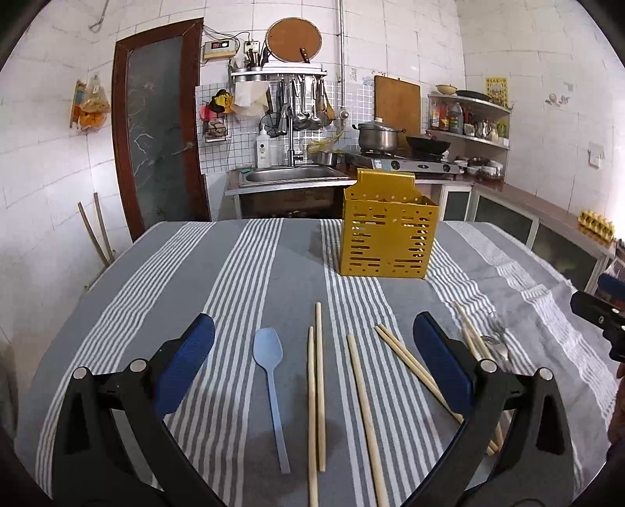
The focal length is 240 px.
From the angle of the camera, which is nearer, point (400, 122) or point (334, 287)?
point (334, 287)

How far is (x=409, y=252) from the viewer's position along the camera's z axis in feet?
1.186

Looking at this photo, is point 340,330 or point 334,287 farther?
point 334,287

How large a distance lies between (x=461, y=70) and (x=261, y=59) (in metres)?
1.821

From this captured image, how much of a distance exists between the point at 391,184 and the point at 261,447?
411 mm

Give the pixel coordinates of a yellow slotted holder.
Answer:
[385,238]

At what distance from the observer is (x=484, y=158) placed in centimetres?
157.1

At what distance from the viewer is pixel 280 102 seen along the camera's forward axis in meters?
1.251

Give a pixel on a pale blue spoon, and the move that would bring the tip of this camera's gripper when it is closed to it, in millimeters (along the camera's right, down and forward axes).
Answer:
(270,374), offset (-43, 94, 90)

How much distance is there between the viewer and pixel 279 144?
138.9cm

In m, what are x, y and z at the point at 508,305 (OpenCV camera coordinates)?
(0.321, 0.094, 0.290)

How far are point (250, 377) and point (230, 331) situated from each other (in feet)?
0.243

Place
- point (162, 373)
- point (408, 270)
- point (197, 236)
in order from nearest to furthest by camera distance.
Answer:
point (162, 373) → point (408, 270) → point (197, 236)

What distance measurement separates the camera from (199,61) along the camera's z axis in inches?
40.17

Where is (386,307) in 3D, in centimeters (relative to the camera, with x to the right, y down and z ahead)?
(10.2, 8.1, 31.4)

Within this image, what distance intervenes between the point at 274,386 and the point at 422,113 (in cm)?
205.1

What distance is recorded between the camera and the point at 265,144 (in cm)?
133.7

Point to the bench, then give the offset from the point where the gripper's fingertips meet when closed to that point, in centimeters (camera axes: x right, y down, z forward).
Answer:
(242,273), offset (-11.4, 0.5, 25.5)

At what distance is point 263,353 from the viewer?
0.245 metres

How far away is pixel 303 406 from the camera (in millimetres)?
191
